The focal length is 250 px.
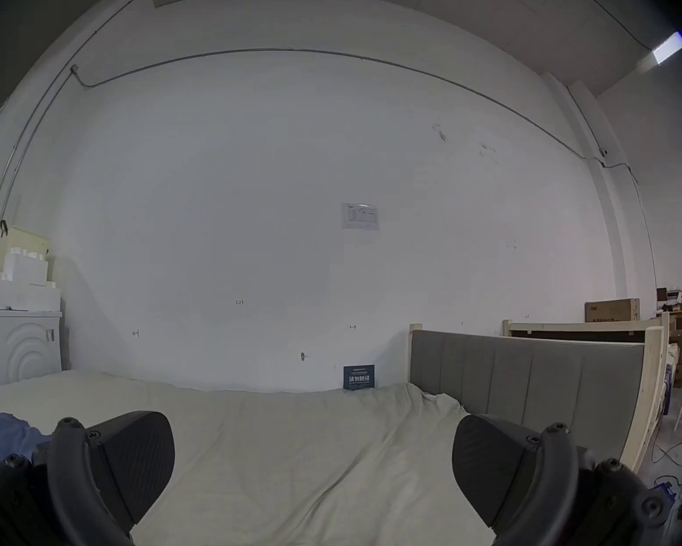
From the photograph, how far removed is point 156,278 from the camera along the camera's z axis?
114.0 centimetres

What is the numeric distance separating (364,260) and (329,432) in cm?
93.9

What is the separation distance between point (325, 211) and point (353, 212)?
0.16 meters

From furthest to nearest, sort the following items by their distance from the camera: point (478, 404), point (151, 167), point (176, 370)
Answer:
1. point (151, 167)
2. point (176, 370)
3. point (478, 404)

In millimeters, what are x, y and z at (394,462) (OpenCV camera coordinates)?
(146, 464, 493)

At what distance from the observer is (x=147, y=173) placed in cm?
122.0

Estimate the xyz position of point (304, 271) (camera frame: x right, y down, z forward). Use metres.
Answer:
(-0.194, -0.009, 1.329)

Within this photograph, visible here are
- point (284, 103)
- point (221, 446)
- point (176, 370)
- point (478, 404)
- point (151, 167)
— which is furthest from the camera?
point (284, 103)

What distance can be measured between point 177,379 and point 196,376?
0.400ft

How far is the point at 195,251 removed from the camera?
3.992 ft

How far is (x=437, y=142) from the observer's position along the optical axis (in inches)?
68.38

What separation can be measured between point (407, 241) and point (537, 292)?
1.36 m

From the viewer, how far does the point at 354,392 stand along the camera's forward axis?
111.9 centimetres

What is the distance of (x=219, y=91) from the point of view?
1.44 meters

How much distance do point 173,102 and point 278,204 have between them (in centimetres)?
130.9

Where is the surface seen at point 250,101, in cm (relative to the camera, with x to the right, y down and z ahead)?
(-61.2, -125.4, 146.4)

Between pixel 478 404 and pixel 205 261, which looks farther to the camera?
pixel 205 261

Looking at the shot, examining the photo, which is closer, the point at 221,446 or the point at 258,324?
the point at 221,446

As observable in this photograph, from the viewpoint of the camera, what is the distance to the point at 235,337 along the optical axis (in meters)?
1.19

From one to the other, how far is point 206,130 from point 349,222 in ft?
3.79

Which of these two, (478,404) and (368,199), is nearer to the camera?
(478,404)

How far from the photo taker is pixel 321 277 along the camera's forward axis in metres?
1.34

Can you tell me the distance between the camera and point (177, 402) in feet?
2.54
